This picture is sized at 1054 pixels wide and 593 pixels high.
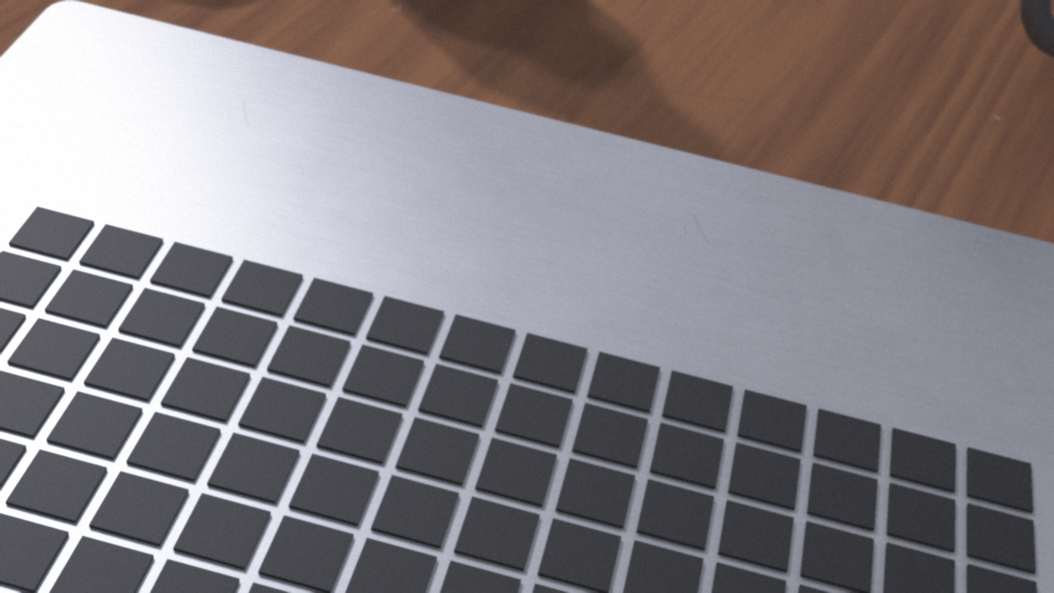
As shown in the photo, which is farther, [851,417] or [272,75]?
[272,75]

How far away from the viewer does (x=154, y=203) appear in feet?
1.308

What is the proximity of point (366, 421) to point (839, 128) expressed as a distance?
21.8 cm

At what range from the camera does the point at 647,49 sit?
0.512 metres

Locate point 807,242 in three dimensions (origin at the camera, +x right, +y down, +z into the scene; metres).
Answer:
(0.080, -0.015, 0.425)

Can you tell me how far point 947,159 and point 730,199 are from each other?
9.6 centimetres

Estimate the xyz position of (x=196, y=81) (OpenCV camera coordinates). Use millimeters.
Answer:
(-98, -64, 442)

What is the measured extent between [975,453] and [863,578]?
0.055m

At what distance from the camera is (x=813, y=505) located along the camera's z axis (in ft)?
1.150

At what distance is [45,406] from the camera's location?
0.340 m

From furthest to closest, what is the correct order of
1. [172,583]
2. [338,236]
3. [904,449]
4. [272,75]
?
[272,75], [338,236], [904,449], [172,583]

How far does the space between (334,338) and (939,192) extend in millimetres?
211

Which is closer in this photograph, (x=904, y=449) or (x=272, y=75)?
(x=904, y=449)

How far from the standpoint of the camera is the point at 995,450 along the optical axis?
0.374 m

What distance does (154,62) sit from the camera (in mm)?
446

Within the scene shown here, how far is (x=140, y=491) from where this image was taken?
0.326 m

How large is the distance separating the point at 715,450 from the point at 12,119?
21.6 centimetres

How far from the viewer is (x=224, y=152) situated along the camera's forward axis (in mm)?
419

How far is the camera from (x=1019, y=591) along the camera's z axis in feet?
1.114

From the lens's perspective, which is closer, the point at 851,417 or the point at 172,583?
the point at 172,583

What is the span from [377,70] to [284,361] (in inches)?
5.86

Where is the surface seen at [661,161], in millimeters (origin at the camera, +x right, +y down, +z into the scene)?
(40, -40, 444)

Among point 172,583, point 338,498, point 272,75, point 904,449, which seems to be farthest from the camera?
point 272,75
